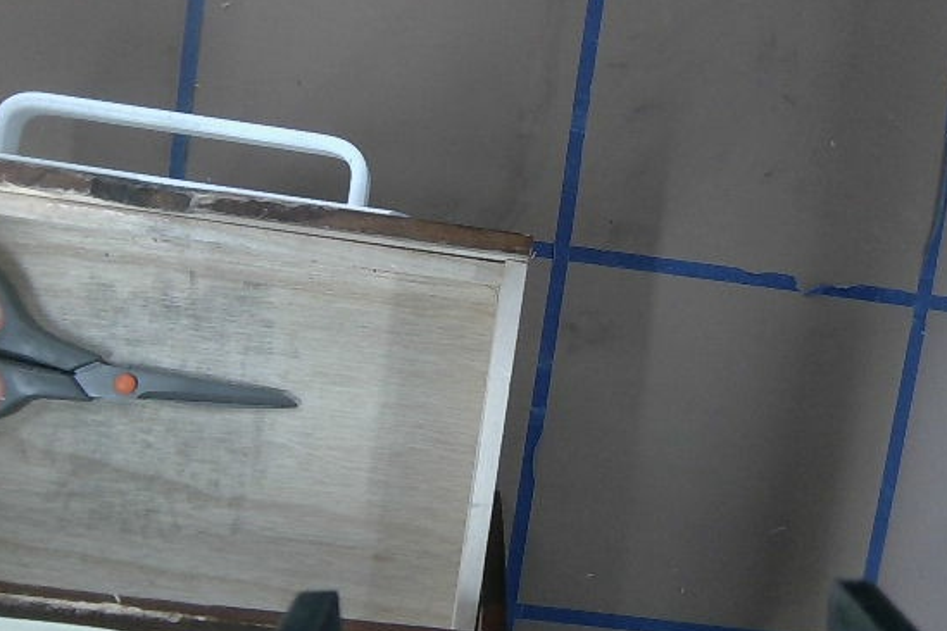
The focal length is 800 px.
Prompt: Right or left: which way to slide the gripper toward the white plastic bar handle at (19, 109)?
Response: Left.

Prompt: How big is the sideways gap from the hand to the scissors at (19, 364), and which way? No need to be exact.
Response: Left 0.25m.

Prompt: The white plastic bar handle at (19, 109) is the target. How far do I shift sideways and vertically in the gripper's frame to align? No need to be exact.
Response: Left 0.23m / up 0.13m.

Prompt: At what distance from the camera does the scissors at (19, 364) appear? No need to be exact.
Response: 0.38m.

